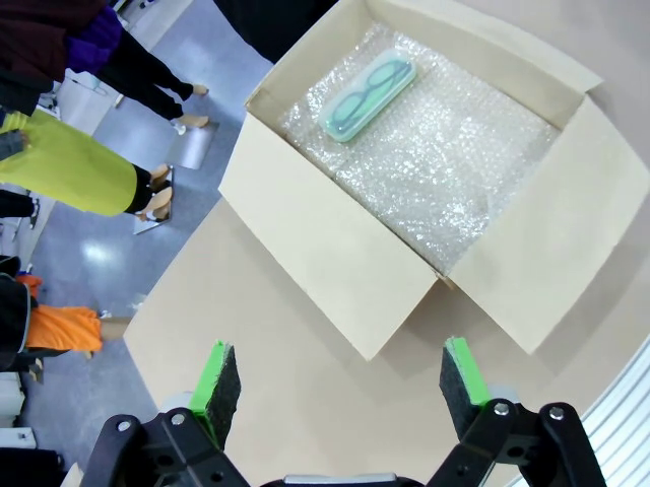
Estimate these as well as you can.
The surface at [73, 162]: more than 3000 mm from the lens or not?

No

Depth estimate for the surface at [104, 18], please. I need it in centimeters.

Roughly 120.7 cm

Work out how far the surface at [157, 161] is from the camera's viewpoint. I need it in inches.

Roughly 85.6 in

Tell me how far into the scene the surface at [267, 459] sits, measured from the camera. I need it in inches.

Roughly 18.6 in

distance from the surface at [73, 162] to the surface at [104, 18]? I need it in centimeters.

Roughly 70.5 cm

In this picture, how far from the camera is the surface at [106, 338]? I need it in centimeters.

Roughly 151.8 cm

